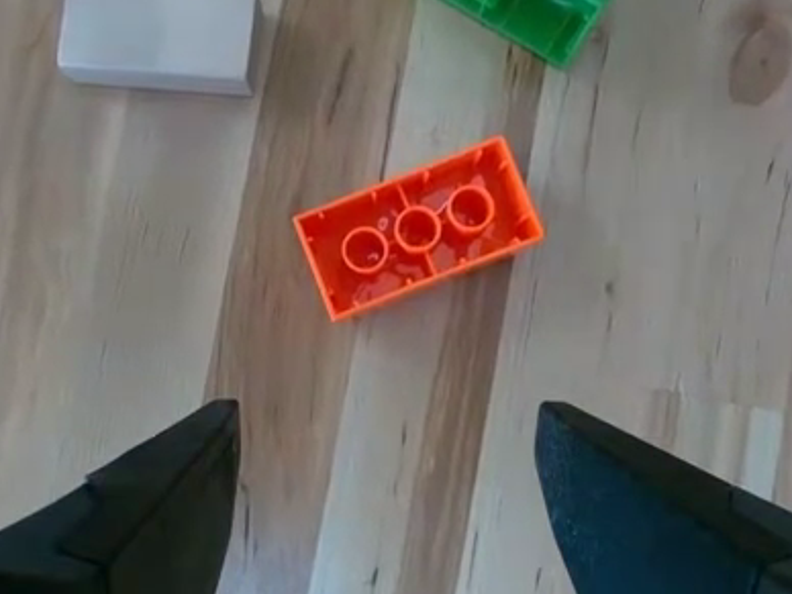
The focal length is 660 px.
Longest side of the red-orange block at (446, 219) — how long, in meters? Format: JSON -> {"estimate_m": 0.064}
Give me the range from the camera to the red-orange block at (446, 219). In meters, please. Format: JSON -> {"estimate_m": 0.189}
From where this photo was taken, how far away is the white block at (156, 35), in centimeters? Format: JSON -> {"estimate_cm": 20.2}
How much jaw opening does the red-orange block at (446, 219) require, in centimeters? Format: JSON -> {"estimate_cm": 3.1}
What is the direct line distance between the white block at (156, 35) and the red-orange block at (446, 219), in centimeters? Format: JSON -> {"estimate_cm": 10.6}
